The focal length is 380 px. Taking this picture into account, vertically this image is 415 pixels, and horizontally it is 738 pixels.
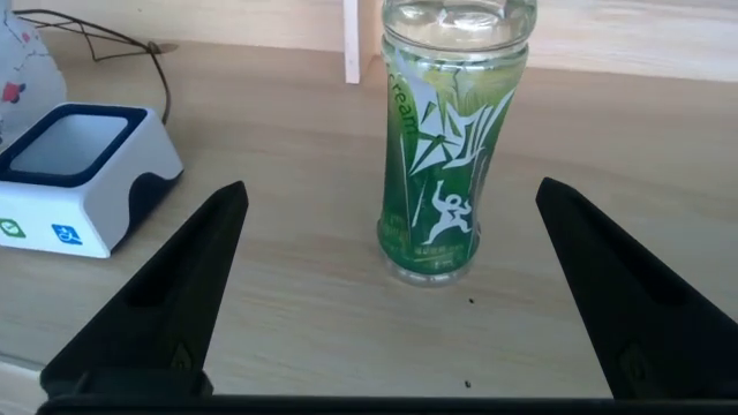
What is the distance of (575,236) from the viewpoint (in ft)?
0.34

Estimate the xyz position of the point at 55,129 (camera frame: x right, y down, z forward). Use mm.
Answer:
(-239, -58, 282)

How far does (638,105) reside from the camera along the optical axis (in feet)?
1.33

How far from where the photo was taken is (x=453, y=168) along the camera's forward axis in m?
0.18

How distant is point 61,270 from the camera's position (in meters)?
0.27

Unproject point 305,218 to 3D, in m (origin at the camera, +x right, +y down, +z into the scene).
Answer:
(-0.051, 0.010, 0.298)

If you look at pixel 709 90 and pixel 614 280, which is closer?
pixel 614 280

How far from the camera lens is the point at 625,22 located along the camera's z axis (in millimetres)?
426

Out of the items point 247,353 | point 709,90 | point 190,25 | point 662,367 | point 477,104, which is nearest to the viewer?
point 662,367

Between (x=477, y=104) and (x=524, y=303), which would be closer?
(x=477, y=104)

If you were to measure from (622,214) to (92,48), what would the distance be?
2.450ft

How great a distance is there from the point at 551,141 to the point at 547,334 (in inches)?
8.22

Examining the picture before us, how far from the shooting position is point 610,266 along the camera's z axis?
0.290 feet

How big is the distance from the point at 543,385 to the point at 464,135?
0.14 meters

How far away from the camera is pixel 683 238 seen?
0.901ft

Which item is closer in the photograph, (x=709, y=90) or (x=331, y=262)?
(x=331, y=262)

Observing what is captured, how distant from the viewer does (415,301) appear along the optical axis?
0.24m

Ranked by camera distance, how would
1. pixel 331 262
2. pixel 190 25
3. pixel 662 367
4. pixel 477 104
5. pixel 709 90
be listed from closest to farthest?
pixel 662 367 < pixel 477 104 < pixel 331 262 < pixel 709 90 < pixel 190 25

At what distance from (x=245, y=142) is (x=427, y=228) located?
244 millimetres

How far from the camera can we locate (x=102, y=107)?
300 millimetres

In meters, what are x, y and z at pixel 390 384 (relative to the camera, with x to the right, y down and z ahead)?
(0.011, 0.099, 0.208)

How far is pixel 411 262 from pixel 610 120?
29.8 centimetres

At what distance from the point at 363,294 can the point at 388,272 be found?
2.4 centimetres
